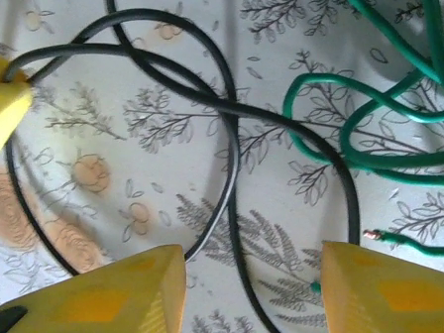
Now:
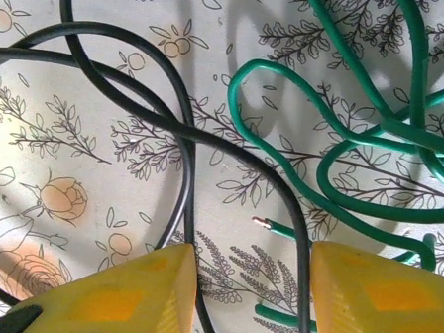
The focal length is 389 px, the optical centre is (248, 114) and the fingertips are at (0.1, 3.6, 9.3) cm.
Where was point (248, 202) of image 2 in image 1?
[243, 169]
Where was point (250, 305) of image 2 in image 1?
[253, 268]
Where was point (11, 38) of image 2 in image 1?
[41, 35]
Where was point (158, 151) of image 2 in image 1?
[163, 125]
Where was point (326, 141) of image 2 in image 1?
[309, 106]
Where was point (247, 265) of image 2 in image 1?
[247, 229]
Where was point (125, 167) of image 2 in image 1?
[137, 143]
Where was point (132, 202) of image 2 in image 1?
[145, 174]
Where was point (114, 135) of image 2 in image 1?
[126, 113]
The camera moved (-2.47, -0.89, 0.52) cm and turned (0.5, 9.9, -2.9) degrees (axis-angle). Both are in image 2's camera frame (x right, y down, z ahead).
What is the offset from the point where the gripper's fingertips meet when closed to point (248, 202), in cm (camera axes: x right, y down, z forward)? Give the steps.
Match in image 1: (243, 169)
Lens distortion: small
Without the rotation = (243, 169) rotated by (-0.5, -9.9, 2.9) degrees = (172, 171)
Disparity in x = 172 - 248 = -76 px
Pixels from centre = 172 - 248 = -76 px
Depth = (focal length * move right - pixels from centre * move ahead) / disparity = (389 * (-2.47) - (-76) * 0.52) / (-76) = (-960.83 - (-39.52)) / (-76) = -921.31 / (-76) = 12.1 cm
Right of the camera = (x - centre x) * depth / focal length = (248 - 248) * 12.1 / 389 = 0.0 cm
Down from the camera = (y - centre y) * depth / focal length = (202 - 114) * 12.1 / 389 = 2.7 cm
Offset = (right, down, depth) - fingertips = (0.0, 2.7, 12.1) - (0.1, 3.6, 9.3) = (-0.1, -0.9, 2.8) cm
If I closed now, would that point be between the fingertips? no
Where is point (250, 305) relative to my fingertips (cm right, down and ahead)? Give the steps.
Match in image 1: (253, 268)
Lens distortion: small
Without the rotation = (253, 268) rotated by (-0.5, -9.9, 2.9) degrees = (177, 273)
Disparity in x = 177 - 250 = -73 px
Pixels from centre = 177 - 248 = -71 px
Depth = (focal length * move right - pixels from centre * move ahead) / disparity = (389 * (-2.47) - (-71) * 0.52) / (-73) = (-960.83 - (-36.92)) / (-73) = -923.91 / (-73) = 12.7 cm
Right of the camera = (x - centre x) * depth / focal length = (250 - 248) * 12.7 / 389 = 0.1 cm
Down from the camera = (y - centre y) * depth / focal length = (305 - 114) * 12.7 / 389 = 6.2 cm
Offset = (right, down, depth) - fingertips = (0.1, 6.2, 12.7) - (0.1, 3.6, 9.3) = (0.0, 2.6, 3.4) cm
If I closed now, would that point be between the fingertips? no
